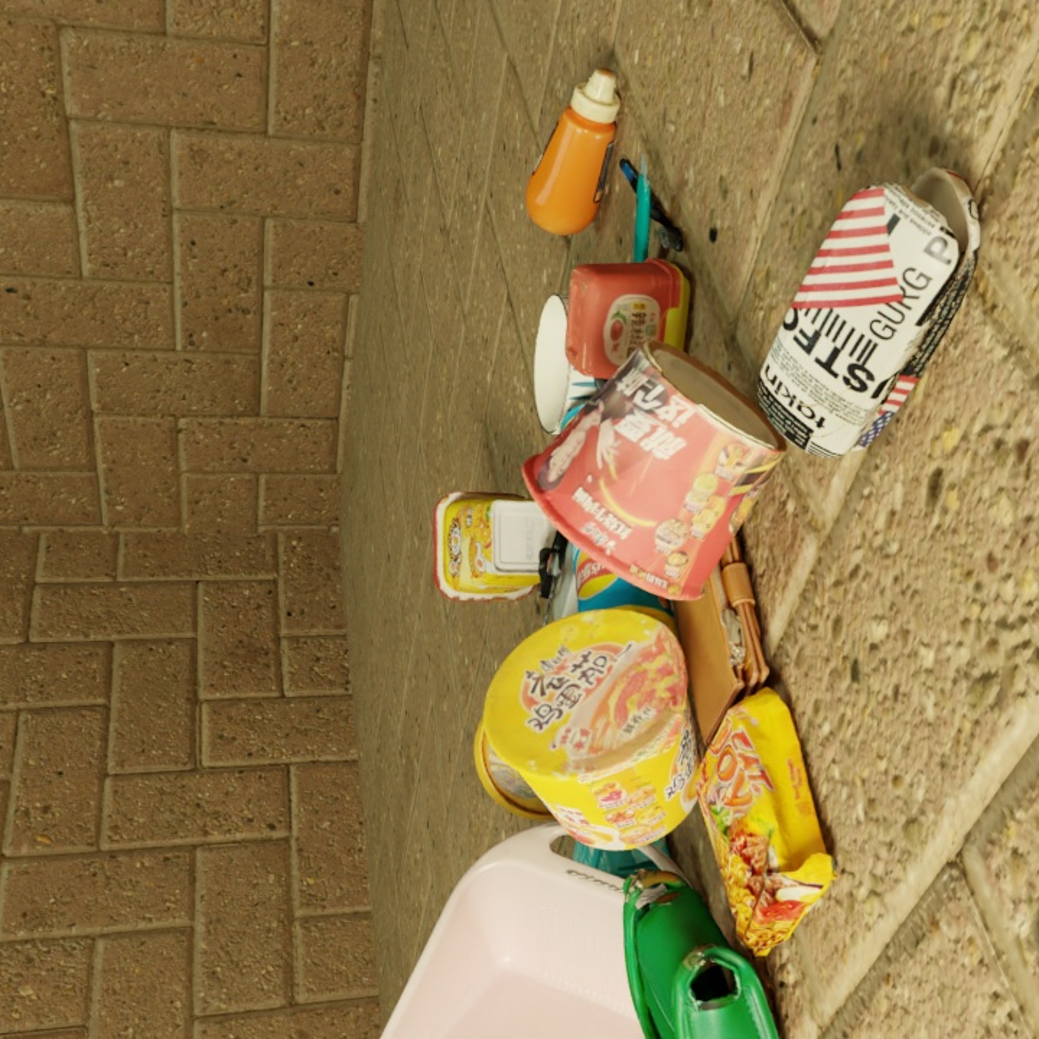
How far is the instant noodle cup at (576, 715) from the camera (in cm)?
88.3
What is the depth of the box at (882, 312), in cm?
64.5
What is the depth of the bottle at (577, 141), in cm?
115.3
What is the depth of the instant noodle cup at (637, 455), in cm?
80.1
